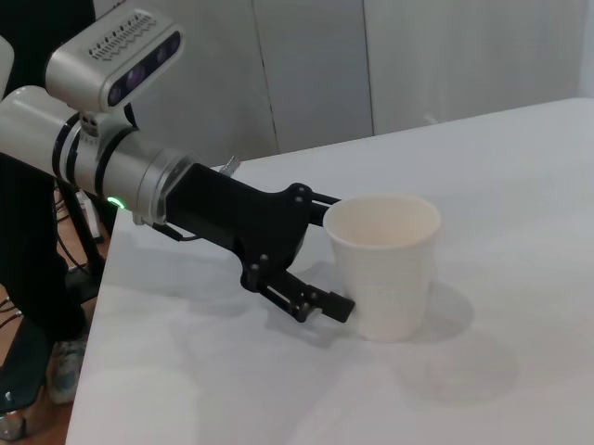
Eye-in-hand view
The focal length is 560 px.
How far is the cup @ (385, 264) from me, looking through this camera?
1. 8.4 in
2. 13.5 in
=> 2
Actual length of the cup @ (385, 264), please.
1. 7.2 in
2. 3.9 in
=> 2
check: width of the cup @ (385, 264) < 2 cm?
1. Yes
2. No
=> 2
